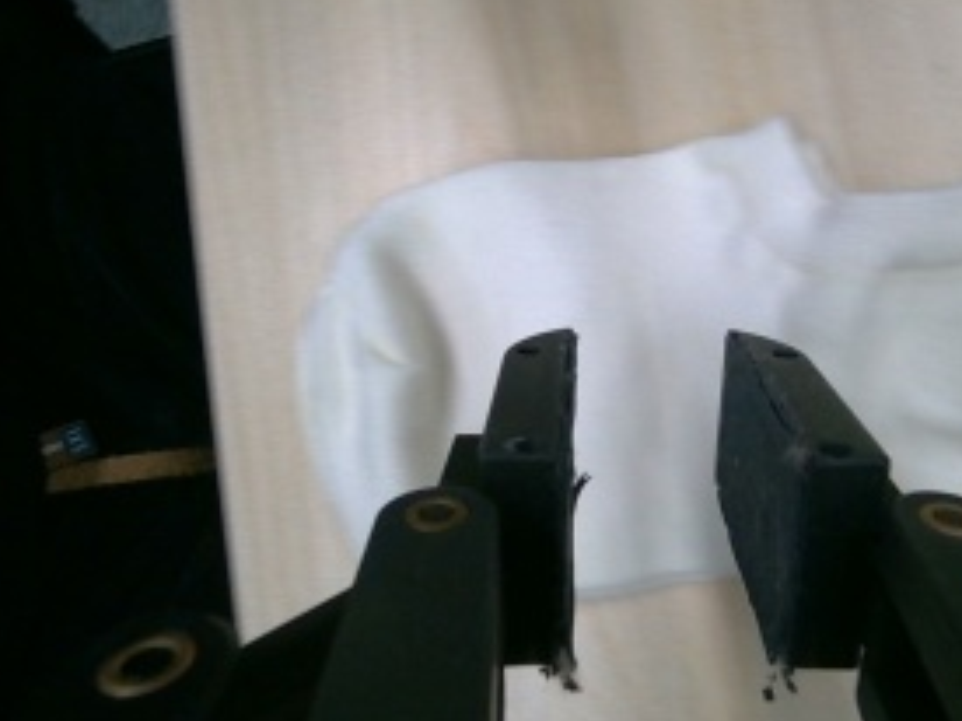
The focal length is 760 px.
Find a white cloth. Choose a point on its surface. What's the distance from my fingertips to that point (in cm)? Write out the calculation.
Where the fingertips would meet: at (633, 380), depth ≈ 11.2 cm
White cloth: at (673, 246), depth ≈ 16.1 cm
Ahead = object depth - fingertip depth = 16.1 - 11.2 = 4.9 cm
Right of the fingertips ≈ 1.2 cm
Down from the fingertips ≈ -2.5 cm
Total distance = sqrt(ahead^2 + right^2 + down^2) = sqrt(4.9^2 + 1.2^2 + (-2.5)^2) = 5.6 cm
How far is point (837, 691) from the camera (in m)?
0.143
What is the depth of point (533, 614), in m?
0.076
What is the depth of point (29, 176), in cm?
28.6
